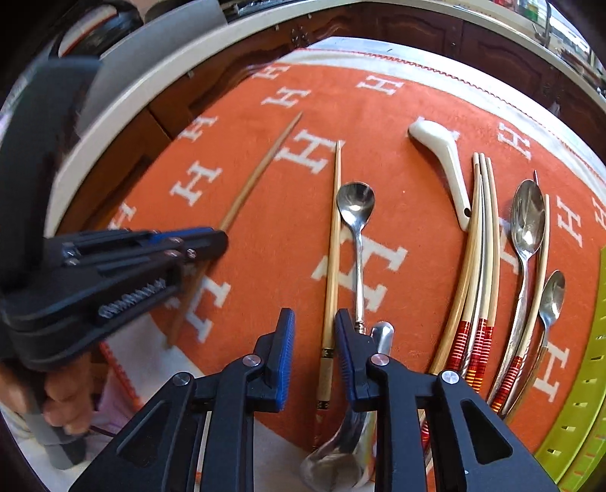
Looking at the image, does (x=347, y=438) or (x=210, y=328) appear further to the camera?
(x=210, y=328)

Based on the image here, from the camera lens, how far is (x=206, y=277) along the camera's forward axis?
0.159 metres

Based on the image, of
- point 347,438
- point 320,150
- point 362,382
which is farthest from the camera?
point 320,150

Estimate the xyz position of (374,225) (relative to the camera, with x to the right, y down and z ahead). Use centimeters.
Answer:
(4.1, -2.3, 15.2)

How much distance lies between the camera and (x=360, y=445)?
92 millimetres

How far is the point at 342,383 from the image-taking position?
120 millimetres

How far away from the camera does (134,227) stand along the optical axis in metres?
0.196

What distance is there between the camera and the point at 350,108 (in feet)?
0.665

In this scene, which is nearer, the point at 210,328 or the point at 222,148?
the point at 210,328

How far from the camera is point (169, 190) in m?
0.203

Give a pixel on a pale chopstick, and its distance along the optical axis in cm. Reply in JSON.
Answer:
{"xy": [333, 242], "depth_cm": 14.8}

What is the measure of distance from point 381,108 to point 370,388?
245 mm

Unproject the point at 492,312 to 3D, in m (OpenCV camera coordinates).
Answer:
(0.113, 0.033, 0.112)

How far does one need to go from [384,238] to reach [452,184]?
7.2 cm

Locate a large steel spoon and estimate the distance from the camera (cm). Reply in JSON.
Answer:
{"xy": [341, 454], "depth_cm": 9.0}

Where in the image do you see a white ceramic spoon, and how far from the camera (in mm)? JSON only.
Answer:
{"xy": [443, 159], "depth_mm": 149}

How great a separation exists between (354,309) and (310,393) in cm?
5.8

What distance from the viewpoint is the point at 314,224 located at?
160mm

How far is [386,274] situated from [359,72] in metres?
0.280

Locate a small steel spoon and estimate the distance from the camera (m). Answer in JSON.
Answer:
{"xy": [356, 211], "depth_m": 0.151}

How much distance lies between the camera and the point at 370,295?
13.6 centimetres
